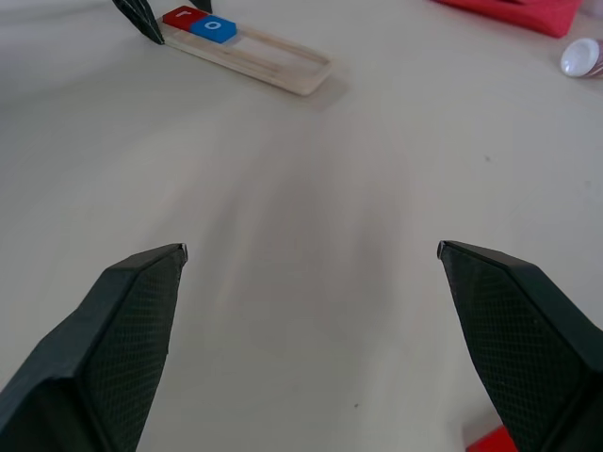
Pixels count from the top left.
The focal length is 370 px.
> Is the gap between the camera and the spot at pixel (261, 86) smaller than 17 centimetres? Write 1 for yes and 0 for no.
0
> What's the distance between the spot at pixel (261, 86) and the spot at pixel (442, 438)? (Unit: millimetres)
274 millimetres
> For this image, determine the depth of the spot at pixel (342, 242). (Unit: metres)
0.212 metres
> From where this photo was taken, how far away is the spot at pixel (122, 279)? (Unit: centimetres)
7.0 centimetres
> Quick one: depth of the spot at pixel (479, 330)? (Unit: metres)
0.082 metres
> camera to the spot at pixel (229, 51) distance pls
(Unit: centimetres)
33.3 centimetres
